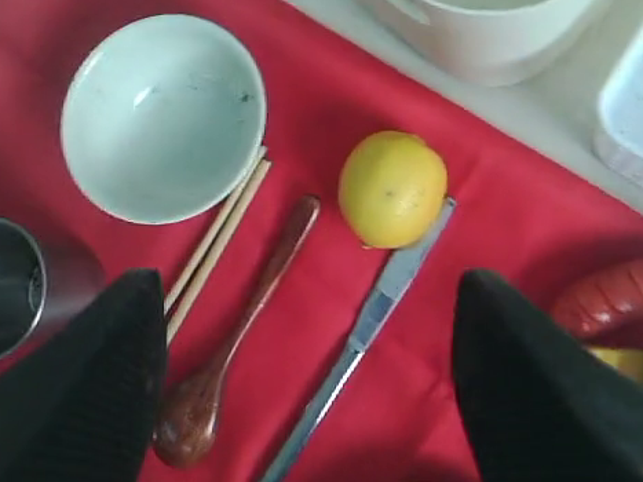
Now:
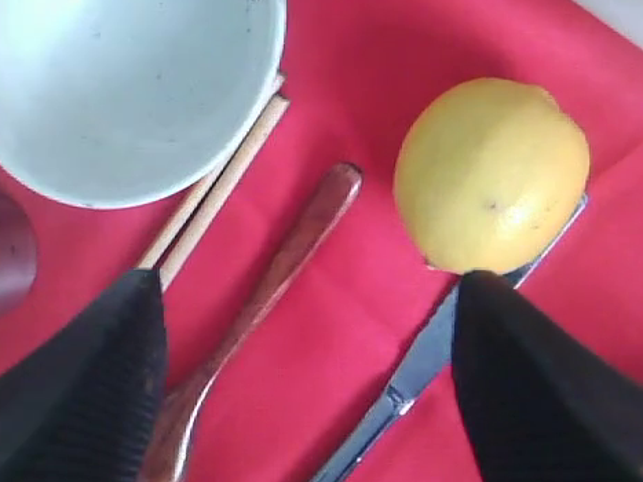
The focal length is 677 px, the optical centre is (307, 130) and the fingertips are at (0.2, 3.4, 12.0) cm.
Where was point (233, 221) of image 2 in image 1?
[240, 243]
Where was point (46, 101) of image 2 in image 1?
[117, 170]
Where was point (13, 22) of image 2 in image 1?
[95, 124]
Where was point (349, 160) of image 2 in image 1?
[310, 192]
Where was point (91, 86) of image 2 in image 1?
[142, 162]
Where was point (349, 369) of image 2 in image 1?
[323, 332]
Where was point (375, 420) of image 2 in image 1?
[343, 365]
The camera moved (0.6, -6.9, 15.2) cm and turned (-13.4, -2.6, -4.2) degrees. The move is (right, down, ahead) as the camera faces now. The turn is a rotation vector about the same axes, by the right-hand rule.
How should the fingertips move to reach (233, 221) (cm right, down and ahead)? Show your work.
In image 1: (240, 243)
Lens distortion: small
Corrected for the turn = (240, 243) rotated by (13.4, 2.6, 4.2) degrees = (269, 80)
Disparity in y = 80 - 221 = -141 px
Pixels from centre = 80 - 130 = -50 px
Depth = (focal length × move down - pixels from centre × move ahead) / disparity = (677 × (-6.9) - (-50) × 15.2) / (-141) = (-4671.3 - (-760)) / (-141) = -3911.3 / (-141) = 27.7 cm
Right of the camera = (x - centre x) × depth / focal length = (233 - 307) × 27.7 / 677 = -3.0 cm
Down from the camera = (y - centre y) × depth / focal length = (221 - 130) × 27.7 / 677 = 3.7 cm
Offset = (right, down, depth) - fingertips = (-3.0, 3.7, 27.7) - (0.2, 3.4, 12.0) = (-3.2, 0.3, 15.7) cm
Would the fingertips close on that exact spot? no
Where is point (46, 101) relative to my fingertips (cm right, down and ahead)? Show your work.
In image 1: (117, 170)
Lens distortion: small
Corrected for the turn = (117, 170) rotated by (13.4, 2.6, 4.2) degrees = (151, -2)
Disparity in x = 151 - 46 = 105 px
Pixels from centre = 151 - 307 = -156 px
Depth = (focal length × move right - pixels from centre × move ahead) / disparity = (677 × 0.6 - (-156) × 15.2) / 105 = (406.2 - (-2371.2)) / 105 = 2777.4 / 105 = 26.5 cm
Right of the camera = (x - centre x) × depth / focal length = (46 - 307) × 26.5 / 677 = -10.2 cm
Down from the camera = (y - centre y) × depth / focal length = (101 - 130) × 26.5 / 677 = -1.1 cm
Offset = (right, down, depth) - fingertips = (-10.2, -1.1, 26.5) - (0.2, 3.4, 12.0) = (-10.4, -4.5, 14.5) cm
Would the fingertips close on that exact spot? no
